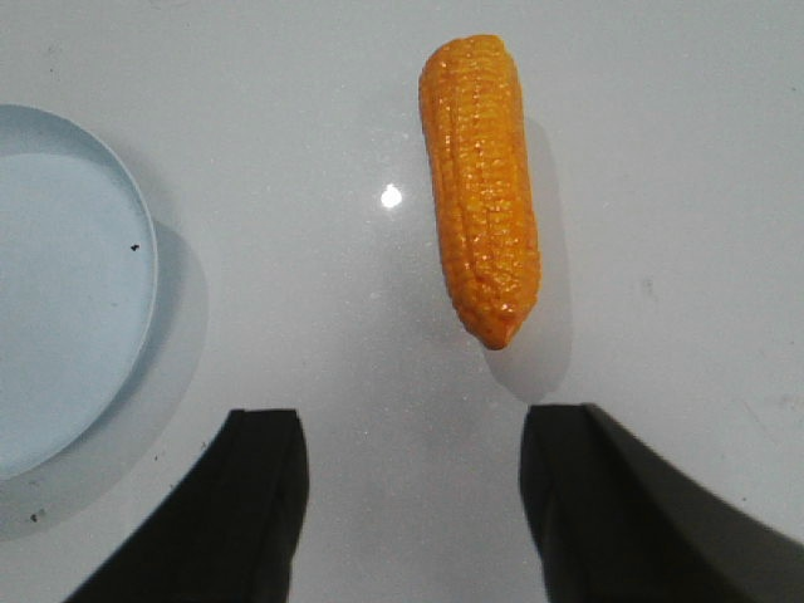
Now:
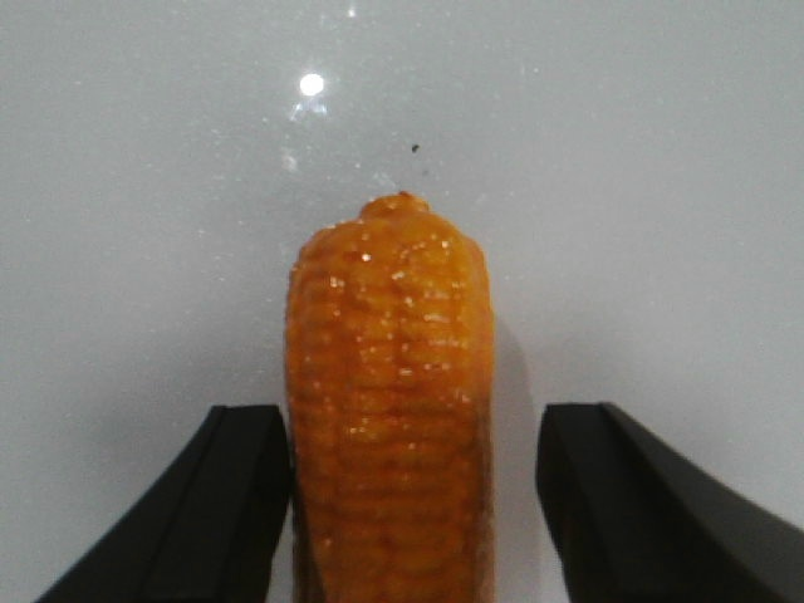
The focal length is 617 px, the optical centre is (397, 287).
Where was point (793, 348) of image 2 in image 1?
[692, 98]
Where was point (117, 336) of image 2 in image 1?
[325, 160]
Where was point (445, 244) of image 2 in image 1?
[489, 36]
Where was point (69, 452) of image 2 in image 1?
[305, 216]
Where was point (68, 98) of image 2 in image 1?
[288, 59]
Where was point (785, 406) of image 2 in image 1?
[691, 125]
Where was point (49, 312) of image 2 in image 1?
[288, 155]
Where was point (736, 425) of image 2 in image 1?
[664, 139]
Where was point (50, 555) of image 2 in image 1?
[300, 263]
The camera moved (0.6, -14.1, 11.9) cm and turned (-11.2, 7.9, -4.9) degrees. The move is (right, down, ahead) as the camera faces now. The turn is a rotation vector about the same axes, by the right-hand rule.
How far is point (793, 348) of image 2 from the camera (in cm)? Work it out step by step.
In image 1: (692, 98)
Lens distortion: small
Corrected for the turn = (692, 98) rotated by (11.2, -7.9, 4.9) degrees = (632, -5)
Shift in y = -5 - 348 = -353 px
Pixels from centre = -5 - 287 = -292 px
Depth = (focal length * move down - pixels from centre * move ahead) / shift = (617 * (-14.1) - (-292) * 11.9) / (-353) = (-8699.7 - (-3474.8)) / (-353) = -5224.9 / (-353) = 14.8 cm
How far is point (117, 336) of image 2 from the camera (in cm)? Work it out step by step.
In image 1: (325, 160)
Lens distortion: small
Corrected for the turn = (325, 160) rotated by (11.2, -7.9, 4.9) degrees = (247, 12)
Shift in y = 12 - 336 = -324 px
Pixels from centre = 12 - 287 = -275 px
Depth = (focal length * move down - pixels from centre * move ahead) / shift = (617 * (-14.1) - (-275) * 11.9) / (-324) = (-8699.7 - (-3272.5)) / (-324) = -5427.2 / (-324) = 16.8 cm
